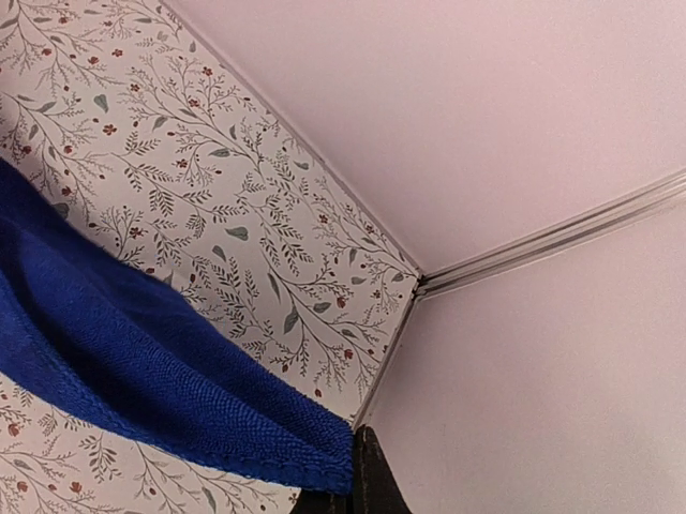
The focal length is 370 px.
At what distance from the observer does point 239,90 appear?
52.1cm

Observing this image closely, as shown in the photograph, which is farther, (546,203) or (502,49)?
(546,203)

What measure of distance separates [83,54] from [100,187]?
22.1cm

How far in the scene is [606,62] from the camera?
1.035ft

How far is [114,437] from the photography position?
0.277 metres

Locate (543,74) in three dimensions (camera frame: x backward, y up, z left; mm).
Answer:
(-365, 221, -244)

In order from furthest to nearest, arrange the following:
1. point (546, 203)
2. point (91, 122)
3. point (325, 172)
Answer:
point (325, 172) > point (546, 203) > point (91, 122)

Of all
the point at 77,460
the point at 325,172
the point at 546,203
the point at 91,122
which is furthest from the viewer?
the point at 325,172

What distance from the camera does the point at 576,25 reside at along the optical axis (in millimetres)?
306

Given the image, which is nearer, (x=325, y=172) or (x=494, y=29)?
(x=494, y=29)

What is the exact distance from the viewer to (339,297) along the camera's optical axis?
517 millimetres

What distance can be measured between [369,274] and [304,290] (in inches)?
4.92

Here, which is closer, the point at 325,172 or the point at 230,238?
the point at 230,238

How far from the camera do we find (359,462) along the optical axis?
0.238ft

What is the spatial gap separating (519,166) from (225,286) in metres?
0.421

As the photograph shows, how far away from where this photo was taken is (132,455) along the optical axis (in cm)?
28.3

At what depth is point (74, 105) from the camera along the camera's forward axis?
0.344 metres

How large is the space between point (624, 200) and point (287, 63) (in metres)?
0.536

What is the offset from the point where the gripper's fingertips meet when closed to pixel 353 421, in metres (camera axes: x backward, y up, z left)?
(-0.367, -0.174, -0.010)

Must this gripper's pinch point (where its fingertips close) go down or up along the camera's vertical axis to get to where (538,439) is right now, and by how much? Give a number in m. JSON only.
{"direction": "down", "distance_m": 0.137}

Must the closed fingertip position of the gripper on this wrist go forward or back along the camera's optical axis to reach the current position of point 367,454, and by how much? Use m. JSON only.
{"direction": "back", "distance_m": 0.019}

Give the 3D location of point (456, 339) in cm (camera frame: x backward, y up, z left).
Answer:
(-53.0, -13.0, -16.9)

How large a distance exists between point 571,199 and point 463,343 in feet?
0.873

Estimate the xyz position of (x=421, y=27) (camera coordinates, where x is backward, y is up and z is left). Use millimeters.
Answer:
(-393, 287, -97)

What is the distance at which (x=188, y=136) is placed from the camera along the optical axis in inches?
17.40

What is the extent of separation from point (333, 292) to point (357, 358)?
0.324 feet

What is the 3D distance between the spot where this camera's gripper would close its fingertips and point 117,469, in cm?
32.7
